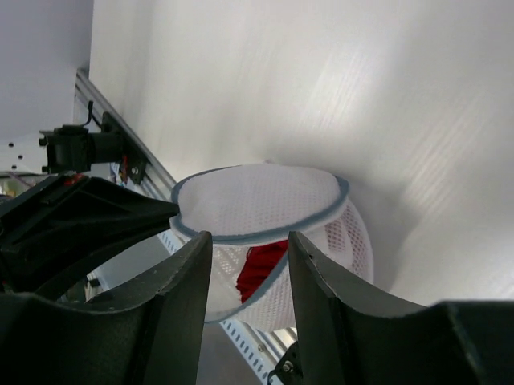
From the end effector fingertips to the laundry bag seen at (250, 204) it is 11 cm.
